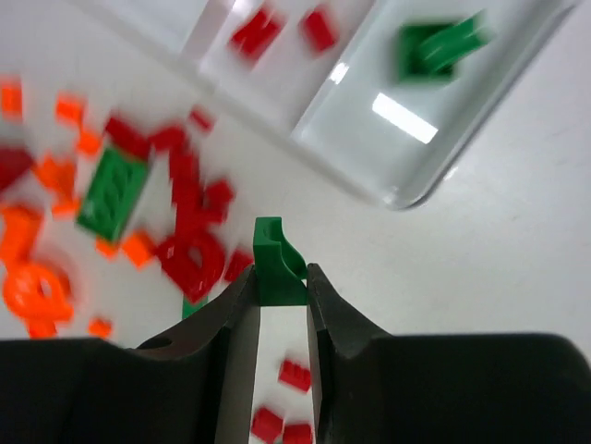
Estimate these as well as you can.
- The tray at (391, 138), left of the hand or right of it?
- Right.
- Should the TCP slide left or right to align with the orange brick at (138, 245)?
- Left.
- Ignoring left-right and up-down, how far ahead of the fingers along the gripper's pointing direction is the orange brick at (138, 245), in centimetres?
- Roughly 6.9 cm.
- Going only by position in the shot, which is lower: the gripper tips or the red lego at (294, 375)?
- The red lego at (294, 375).
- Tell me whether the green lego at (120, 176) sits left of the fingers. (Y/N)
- Y.
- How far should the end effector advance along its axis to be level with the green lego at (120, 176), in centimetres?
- Roughly 10.3 cm.
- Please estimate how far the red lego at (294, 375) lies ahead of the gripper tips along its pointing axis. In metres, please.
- Roughly 0.006 m.
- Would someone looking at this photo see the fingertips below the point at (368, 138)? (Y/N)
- Y.
